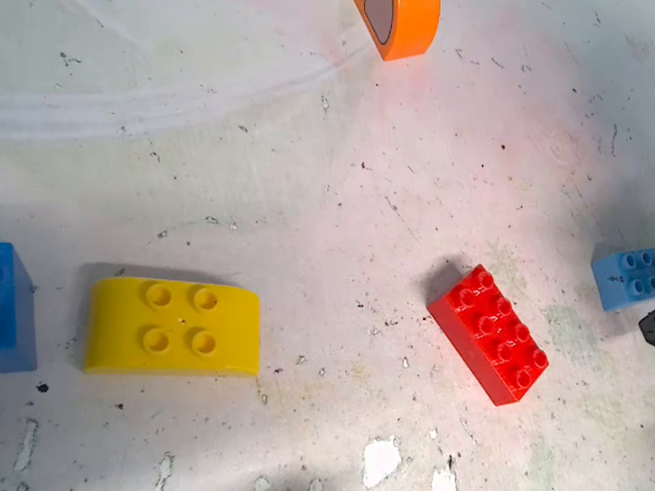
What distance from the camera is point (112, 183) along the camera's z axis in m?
0.240

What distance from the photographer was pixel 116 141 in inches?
9.74

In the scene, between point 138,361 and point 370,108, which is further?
point 370,108

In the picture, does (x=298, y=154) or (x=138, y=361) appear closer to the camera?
(x=138, y=361)

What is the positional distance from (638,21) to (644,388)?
0.307m

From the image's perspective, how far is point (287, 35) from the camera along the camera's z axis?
11.66 inches

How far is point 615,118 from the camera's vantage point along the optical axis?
1.218ft

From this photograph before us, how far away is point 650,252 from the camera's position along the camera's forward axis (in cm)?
31.1

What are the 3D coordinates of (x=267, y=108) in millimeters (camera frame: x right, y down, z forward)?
(-27, -62, 276)

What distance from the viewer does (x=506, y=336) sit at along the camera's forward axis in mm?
250

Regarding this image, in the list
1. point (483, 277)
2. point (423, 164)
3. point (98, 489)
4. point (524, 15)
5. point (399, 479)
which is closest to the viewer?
point (98, 489)

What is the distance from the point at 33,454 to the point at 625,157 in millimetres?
385

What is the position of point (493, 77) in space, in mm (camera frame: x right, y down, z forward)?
(112, -103, 339)

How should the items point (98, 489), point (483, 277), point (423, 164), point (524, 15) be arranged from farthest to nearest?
point (524, 15), point (423, 164), point (483, 277), point (98, 489)

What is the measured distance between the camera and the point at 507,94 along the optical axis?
33.8 cm

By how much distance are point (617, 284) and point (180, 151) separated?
0.259m

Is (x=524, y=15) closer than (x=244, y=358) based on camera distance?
No

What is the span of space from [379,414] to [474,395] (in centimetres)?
5.5

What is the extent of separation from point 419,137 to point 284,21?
9.1 cm

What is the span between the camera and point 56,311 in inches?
8.55

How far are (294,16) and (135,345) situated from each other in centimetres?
18.7

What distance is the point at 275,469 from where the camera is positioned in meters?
0.217

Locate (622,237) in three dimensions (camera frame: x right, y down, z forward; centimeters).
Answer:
(20.7, -0.6, 33.1)
